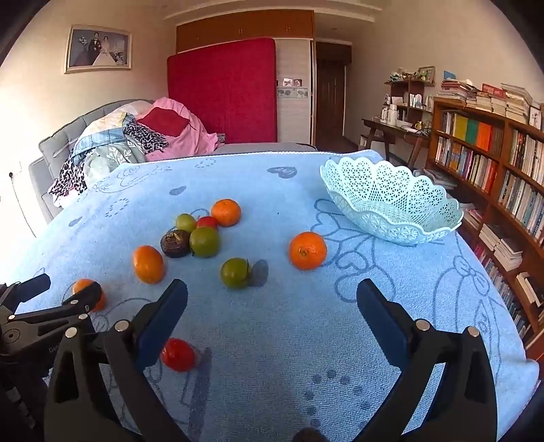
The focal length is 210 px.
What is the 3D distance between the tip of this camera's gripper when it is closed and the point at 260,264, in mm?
90

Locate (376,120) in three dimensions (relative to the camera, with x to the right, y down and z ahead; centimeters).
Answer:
(143.2, -137.3, 229.4)

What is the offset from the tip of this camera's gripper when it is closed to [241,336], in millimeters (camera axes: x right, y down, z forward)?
(-23, 55, 22)

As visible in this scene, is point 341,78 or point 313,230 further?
point 341,78

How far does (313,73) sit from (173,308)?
365.7 cm

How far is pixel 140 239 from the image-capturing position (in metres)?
0.251

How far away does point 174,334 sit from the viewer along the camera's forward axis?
14.8cm

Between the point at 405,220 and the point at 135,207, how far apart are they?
1.458 ft

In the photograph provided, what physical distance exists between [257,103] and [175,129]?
5.192 feet

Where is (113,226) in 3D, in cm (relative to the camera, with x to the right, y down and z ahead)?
(-25.4, 0.6, 27.1)

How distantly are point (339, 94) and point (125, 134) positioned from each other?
16.923 ft

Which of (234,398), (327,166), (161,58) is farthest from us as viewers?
(161,58)

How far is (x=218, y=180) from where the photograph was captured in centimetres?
39.8

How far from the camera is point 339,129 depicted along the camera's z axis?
15.999ft

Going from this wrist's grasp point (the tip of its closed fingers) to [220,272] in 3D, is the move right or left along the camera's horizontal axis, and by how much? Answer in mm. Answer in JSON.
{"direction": "left", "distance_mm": 47}

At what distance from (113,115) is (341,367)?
1.885 meters

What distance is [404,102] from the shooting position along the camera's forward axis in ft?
6.087

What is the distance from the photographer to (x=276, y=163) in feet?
1.581

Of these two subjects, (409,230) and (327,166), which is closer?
(409,230)

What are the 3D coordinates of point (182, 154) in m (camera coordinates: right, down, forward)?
(-0.661, -0.523, 1.440)

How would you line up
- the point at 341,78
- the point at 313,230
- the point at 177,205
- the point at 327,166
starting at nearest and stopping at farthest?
the point at 313,230
the point at 327,166
the point at 177,205
the point at 341,78

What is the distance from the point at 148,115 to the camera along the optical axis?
149.6 centimetres

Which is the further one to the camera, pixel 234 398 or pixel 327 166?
pixel 327 166

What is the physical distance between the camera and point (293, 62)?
2.559 m

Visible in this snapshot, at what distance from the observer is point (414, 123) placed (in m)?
1.652

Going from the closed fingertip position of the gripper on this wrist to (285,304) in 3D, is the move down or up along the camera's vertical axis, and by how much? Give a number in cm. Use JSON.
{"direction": "down", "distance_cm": 3.6}

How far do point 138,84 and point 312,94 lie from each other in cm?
264.1
